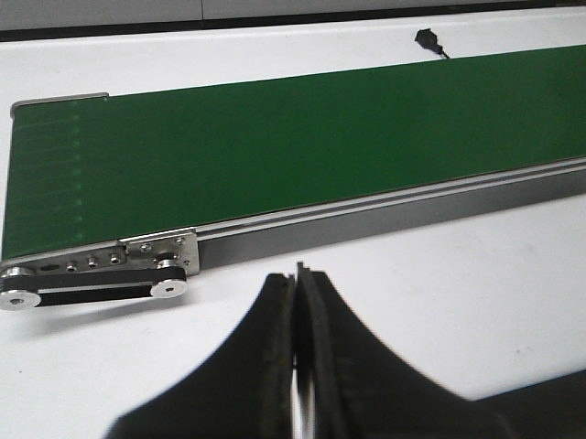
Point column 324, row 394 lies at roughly seven centimetres from the camera.
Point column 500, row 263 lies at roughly forty-two centimetres from the camera.
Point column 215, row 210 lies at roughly thirty-four centimetres from the camera.
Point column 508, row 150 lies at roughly forty-one centimetres from the camera.
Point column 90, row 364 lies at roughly thirty-four centimetres from the camera.
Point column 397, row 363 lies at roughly eight centimetres from the camera.
